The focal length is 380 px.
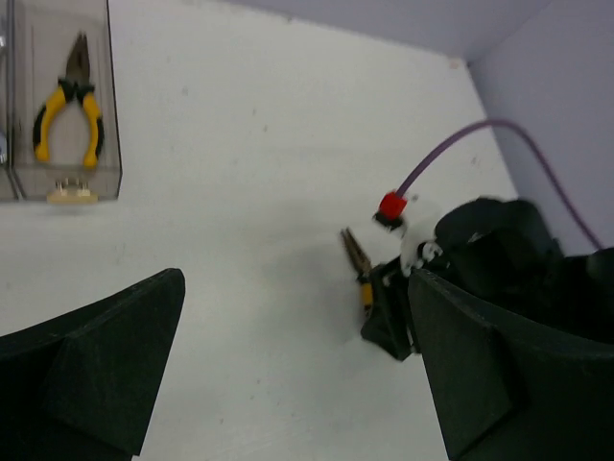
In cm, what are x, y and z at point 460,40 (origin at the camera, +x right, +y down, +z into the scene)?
(31.2, -40.3, 76.9)

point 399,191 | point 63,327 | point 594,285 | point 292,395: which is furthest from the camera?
point 292,395

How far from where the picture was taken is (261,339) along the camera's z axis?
1.317ft

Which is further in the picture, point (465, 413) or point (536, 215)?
point (536, 215)

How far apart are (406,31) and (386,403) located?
25.33 inches

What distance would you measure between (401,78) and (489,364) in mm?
690

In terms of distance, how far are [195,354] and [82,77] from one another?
0.312 metres

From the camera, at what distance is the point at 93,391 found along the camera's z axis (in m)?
0.089

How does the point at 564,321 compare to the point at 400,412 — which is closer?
the point at 564,321

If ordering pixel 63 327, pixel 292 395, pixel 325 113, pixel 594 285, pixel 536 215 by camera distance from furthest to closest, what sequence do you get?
pixel 325 113 > pixel 292 395 > pixel 536 215 > pixel 594 285 > pixel 63 327

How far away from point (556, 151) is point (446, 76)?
26.0 cm

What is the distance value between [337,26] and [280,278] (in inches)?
18.18

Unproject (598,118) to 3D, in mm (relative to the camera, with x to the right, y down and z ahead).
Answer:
(511, -207, 655)

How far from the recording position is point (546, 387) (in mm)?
64

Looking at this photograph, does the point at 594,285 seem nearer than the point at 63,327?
No

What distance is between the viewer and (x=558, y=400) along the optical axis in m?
0.061

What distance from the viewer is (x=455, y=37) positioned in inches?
29.71

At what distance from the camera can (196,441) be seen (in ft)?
1.120

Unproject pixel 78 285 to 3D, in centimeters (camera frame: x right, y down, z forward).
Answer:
(-20.8, 4.5, 33.4)

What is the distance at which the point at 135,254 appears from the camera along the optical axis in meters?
0.366

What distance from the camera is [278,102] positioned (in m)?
0.520

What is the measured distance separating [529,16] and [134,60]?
747mm

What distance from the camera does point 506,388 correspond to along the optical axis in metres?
0.077
